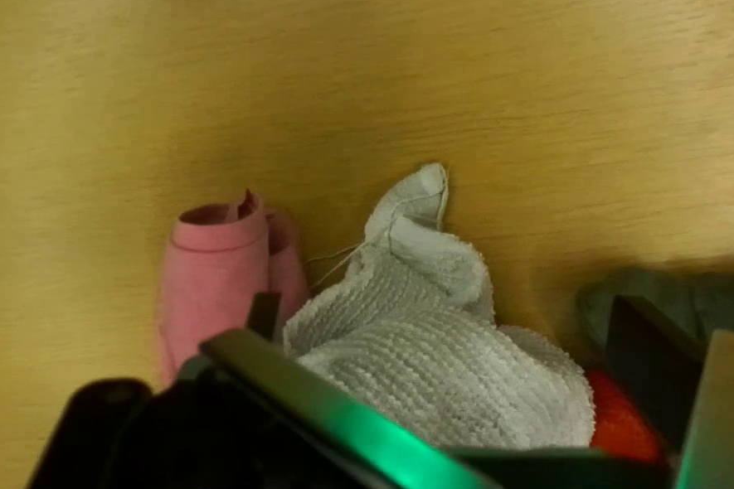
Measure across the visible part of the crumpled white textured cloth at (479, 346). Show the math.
Real size ~ 13.2 cm
Endpoints: (355, 253), (593, 433)
Size in the image = sqrt((593 - 355)**2 + (433 - 253)**2) = 298 px
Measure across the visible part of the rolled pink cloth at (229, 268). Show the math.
Real size ~ 7.8 cm
Endpoints: (159, 307), (295, 233)
Size in the image = sqrt((295 - 159)**2 + (307 - 233)**2) = 155 px
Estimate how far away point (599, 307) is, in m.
0.29
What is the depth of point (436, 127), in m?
0.30
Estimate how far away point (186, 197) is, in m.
0.34
